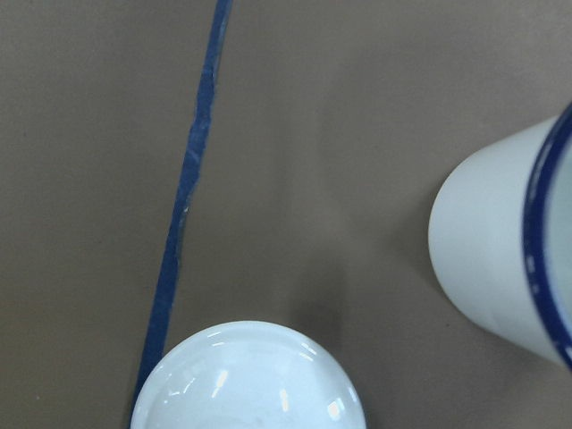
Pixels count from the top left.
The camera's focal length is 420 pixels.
Estimate the camera's range to the spot at (173, 234). Approximately 205 mm.
Give the depth of the spot at (295, 332) relative to the camera. 189 mm or so.
The spot at (295, 332) from the spot at (492, 349), distance? About 98 mm apart.
Tell me how far into the scene the spot at (389, 291) sits, measured from the camera. Close to 204 mm.
